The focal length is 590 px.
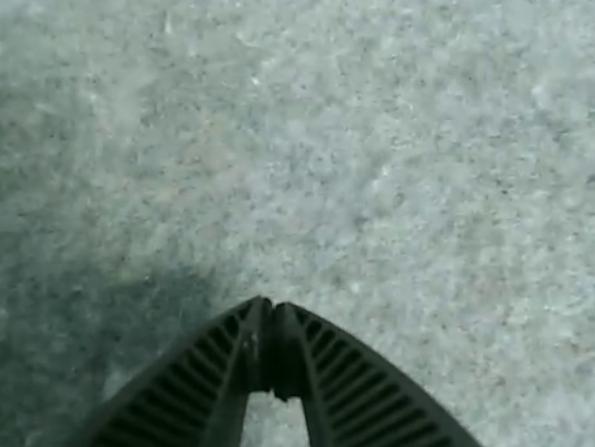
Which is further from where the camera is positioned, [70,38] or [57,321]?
[70,38]

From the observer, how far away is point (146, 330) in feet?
0.513

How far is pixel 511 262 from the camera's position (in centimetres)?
16.0

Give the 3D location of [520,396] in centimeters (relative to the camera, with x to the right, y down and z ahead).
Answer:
(5.8, 4.5, 15.2)

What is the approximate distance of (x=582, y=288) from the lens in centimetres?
15.9

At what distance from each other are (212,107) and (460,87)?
74 millimetres

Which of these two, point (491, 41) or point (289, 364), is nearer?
point (289, 364)

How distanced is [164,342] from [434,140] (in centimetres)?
9.3

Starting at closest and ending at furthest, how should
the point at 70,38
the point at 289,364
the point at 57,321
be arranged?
the point at 289,364
the point at 57,321
the point at 70,38

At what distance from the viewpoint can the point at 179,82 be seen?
17.4 centimetres

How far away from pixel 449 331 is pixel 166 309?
0.247ft

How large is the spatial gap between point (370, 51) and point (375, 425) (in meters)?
0.121

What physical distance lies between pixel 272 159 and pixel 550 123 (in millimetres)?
83

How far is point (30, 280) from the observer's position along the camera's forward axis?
6.28 inches

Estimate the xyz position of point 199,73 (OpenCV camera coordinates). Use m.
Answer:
(-0.029, -0.045, 0.175)

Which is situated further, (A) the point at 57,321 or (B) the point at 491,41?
(B) the point at 491,41

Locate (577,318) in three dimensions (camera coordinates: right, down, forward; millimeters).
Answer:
(75, 26, 157)

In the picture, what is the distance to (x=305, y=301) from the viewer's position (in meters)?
0.158

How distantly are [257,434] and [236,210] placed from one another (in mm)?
58

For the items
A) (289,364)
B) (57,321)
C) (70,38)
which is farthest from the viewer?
(70,38)

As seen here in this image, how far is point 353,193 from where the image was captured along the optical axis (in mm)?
165

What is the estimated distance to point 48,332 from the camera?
6.16 inches

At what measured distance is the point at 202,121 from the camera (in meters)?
0.170
